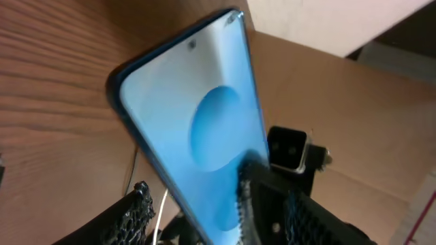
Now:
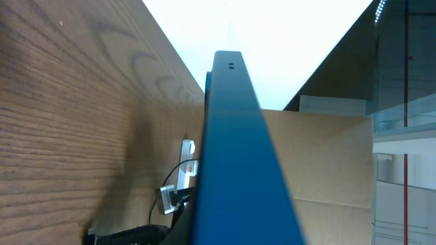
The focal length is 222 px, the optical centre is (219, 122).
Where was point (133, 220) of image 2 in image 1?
[106, 151]
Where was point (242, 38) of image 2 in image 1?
out of view
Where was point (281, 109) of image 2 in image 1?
[342, 56]
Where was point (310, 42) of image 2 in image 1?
out of view
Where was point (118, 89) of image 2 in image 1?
out of view
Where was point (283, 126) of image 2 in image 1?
[337, 77]
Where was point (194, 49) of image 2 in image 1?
out of view
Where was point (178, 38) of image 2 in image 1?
out of view
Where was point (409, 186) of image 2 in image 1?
out of view
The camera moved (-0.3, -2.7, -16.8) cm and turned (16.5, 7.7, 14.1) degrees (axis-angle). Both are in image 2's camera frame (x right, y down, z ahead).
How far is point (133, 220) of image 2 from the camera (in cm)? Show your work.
In image 1: (106, 151)
Lens distortion: small
Without the rotation = (106, 151) rotated by (-16.5, -7.7, -14.1) degrees = (72, 264)
Parallax in x = 72 − 133 = -61 px
Pixels from centre = 72 − 219 = -147 px
Depth = (focal length × move right − pixels from centre × move ahead) ÷ parallax = (222 × (-0.3) − (-147) × (-16.8)) ÷ (-61) = (-66.6 − 2469.6) ÷ (-61) = -2536.2 ÷ (-61) = 41.6 cm
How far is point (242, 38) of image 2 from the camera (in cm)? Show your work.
In image 1: out of view, so can't triangulate
Depth by eye ≈ 45.8 cm
